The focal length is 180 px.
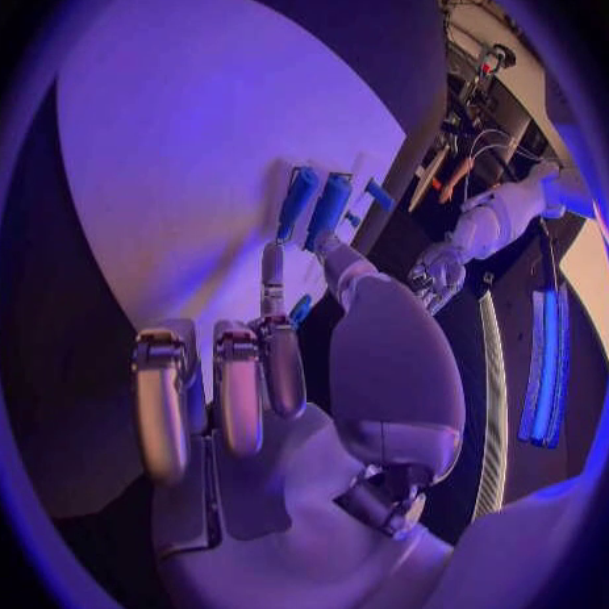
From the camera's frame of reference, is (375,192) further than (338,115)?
Yes

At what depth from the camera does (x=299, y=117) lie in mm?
88

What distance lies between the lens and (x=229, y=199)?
9.2cm

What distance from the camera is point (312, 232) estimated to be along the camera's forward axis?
0.154 m

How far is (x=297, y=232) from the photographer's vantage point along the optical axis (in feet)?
0.497

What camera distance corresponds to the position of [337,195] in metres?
0.127

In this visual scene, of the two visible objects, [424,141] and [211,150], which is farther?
[424,141]

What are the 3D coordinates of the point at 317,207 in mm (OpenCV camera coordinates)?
(11, -64, 138)

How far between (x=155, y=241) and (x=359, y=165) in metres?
0.207

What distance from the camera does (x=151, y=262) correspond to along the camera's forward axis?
0.073m

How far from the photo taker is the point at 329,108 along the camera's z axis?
0.097 meters

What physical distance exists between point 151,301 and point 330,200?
0.139 m

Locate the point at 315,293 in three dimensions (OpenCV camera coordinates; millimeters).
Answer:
(24, -19, 407)

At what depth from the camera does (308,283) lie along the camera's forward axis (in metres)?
0.311

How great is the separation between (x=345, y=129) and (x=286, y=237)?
0.094m

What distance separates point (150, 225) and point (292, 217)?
91 mm

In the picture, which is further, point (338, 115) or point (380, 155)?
point (380, 155)

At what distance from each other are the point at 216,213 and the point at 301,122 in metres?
0.072

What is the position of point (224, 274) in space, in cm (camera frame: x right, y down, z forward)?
(-6.2, -1.9, 12.8)

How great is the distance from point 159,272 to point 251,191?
0.068 meters

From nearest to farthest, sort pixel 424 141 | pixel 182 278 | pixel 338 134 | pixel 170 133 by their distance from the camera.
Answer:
pixel 170 133, pixel 182 278, pixel 338 134, pixel 424 141

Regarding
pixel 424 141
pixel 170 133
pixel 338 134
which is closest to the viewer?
pixel 170 133

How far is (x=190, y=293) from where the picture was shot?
10.9cm
